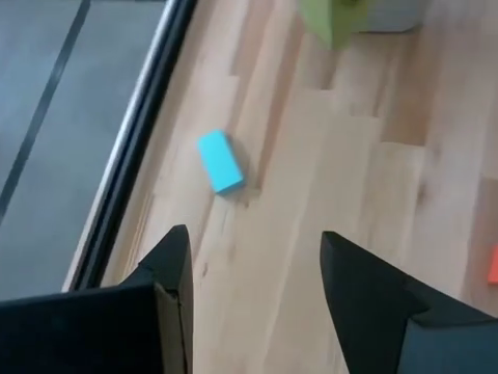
[request] How far away does the light blue block at pixel x=220, y=162 sit from the point where this was shot?
[reply] approximately 0.322 m
[request] How much is the width of the light blue block at pixel x=220, y=162?
[reply] approximately 0.030 m
